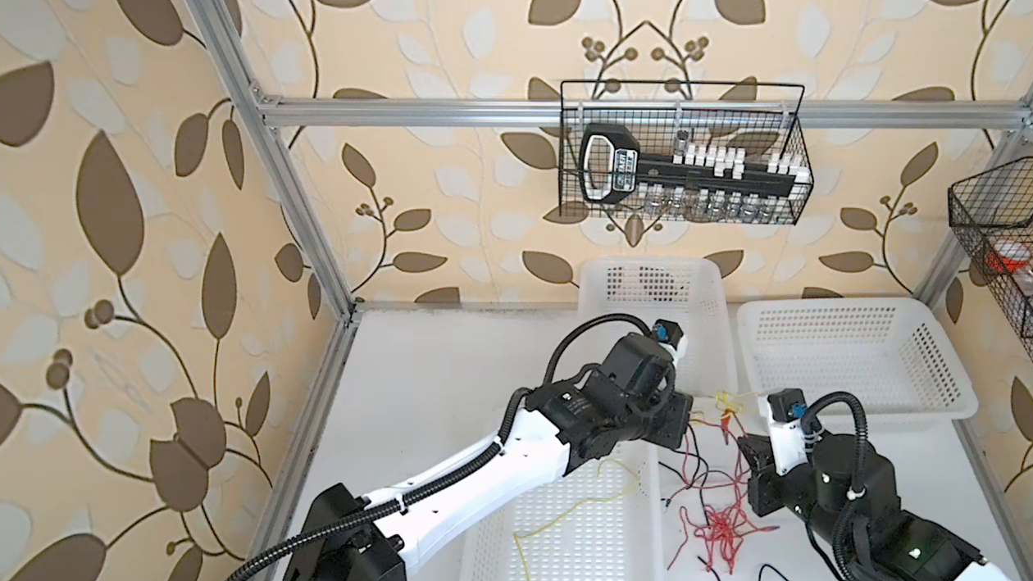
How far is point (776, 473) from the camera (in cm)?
66.5
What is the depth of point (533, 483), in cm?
54.9
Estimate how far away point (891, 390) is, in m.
1.089
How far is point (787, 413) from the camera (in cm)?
64.1
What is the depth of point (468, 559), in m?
0.800
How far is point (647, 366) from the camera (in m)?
0.613
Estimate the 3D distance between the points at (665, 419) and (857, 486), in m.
0.237
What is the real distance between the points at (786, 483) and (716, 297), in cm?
51.3
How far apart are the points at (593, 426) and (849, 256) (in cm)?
81.6
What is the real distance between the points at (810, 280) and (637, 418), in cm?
70.9
